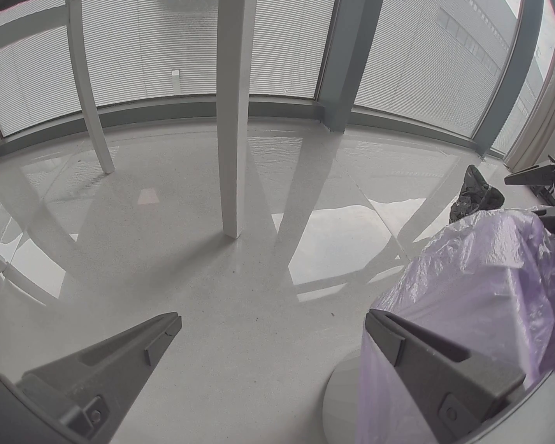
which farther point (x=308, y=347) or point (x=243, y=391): point (x=308, y=347)
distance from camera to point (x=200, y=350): 0.22 meters
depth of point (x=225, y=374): 0.21 meters
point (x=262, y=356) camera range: 0.23 meters
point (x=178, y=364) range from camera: 0.20 meters
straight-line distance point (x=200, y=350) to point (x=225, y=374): 0.04 meters
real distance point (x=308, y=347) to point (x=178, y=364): 0.17 meters
